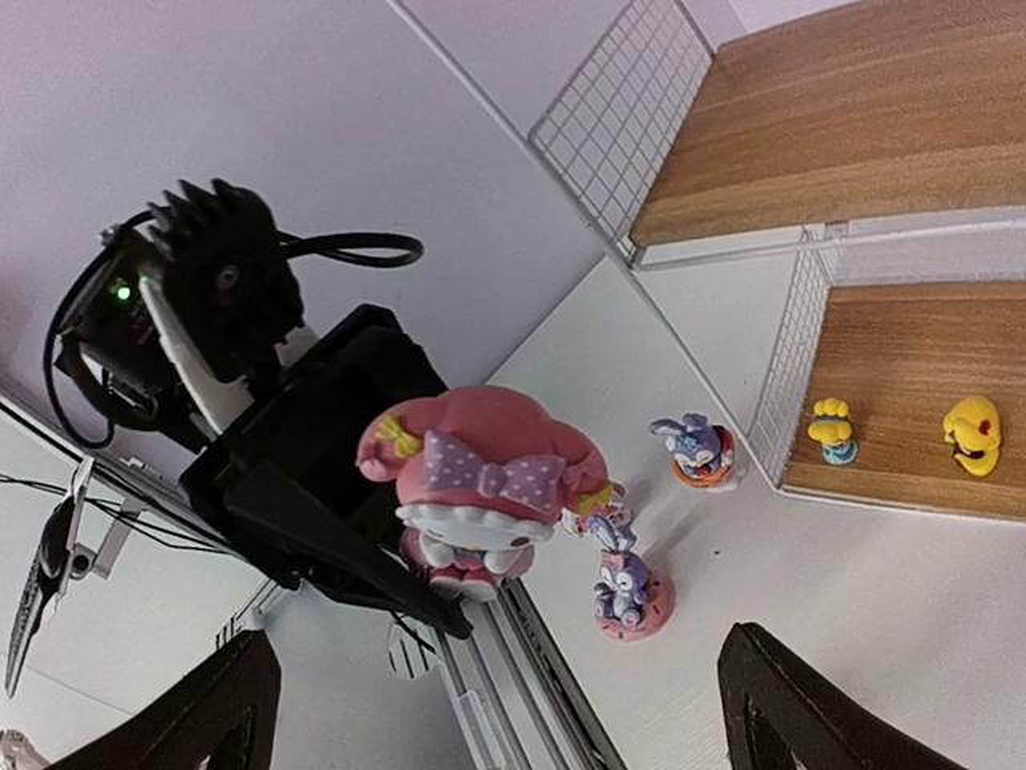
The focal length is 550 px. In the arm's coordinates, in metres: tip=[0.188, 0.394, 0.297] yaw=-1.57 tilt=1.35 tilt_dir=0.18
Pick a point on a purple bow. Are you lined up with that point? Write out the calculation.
Purple bow: pixel (454, 469)
Going straight down, the gripper lands at: (818, 741)
Offset right in the image ≈ 0.003 m
Offset up in the image ≈ 0.037 m
Image right, in the arm's axes = (cos(yaw), sin(yaw)) = (cos(-1.57), sin(-1.57)) = (0.001, -1.000)
Image up, in the arm's axes = (-sin(yaw), cos(yaw)) = (1.000, 0.001)
Move = offset right * image right + offset up * image up = 0.003 * (0.001, -1.000) + 0.037 * (1.000, 0.001) = (0.037, -0.003) m
Goal = tip + move = (0.188, 0.394) + (0.037, -0.003) = (0.225, 0.391) m
Distance to move = sqrt(0.037^2 + (-0.003)^2) = 0.037 m
Lined up (within 0.02 m)? 0.037 >= 0.02, so no
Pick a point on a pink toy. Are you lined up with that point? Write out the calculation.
Pink toy: pixel (486, 472)
Going straight down, the gripper lands at: (818, 741)
Offset right in the image ≈ 0.007 m, after correcting for the viewing angle (in raw pixels, the point is left of the landing spot)
Offset up in the image ≈ 0.037 m
Image right, in the arm's axes = (cos(yaw), sin(yaw)) = (cos(-1.57), sin(-1.57)) = (0.001, -1.000)
Image up, in the arm's axes = (-sin(yaw), cos(yaw)) = (1.000, 0.001)
Move = offset right * image right + offset up * image up = 0.007 * (0.001, -1.000) + 0.037 * (1.000, 0.001) = (0.037, -0.007) m
Goal = tip + move = (0.188, 0.394) + (0.037, -0.007) = (0.225, 0.387) m
Distance to move = sqrt(0.037^2 + (-0.007)^2) = 0.038 m
Lined up (within 0.02 m)? 0.038 >= 0.02, so no
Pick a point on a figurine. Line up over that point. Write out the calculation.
Figurine: pixel (970, 424)
Going straight down, the gripper lands at: (818, 741)
Offset right in the image ≈ 0.158 m
Offset up in the image ≈ 0.121 m
Image right, in the arm's axes = (cos(yaw), sin(yaw)) = (cos(-1.57), sin(-1.57)) = (0.001, -1.000)
Image up, in the arm's axes = (-sin(yaw), cos(yaw)) = (1.000, 0.001)
Move = offset right * image right + offset up * image up = 0.158 * (0.001, -1.000) + 0.121 * (1.000, 0.001) = (0.121, -0.158) m
Goal = tip + move = (0.188, 0.394) + (0.121, -0.158) = (0.309, 0.236) m
Distance to move = sqrt(0.121^2 + (-0.158)^2) = 0.199 m
Lined up to begin with (within 0.02 m)? 0.199 >= 0.02, so no
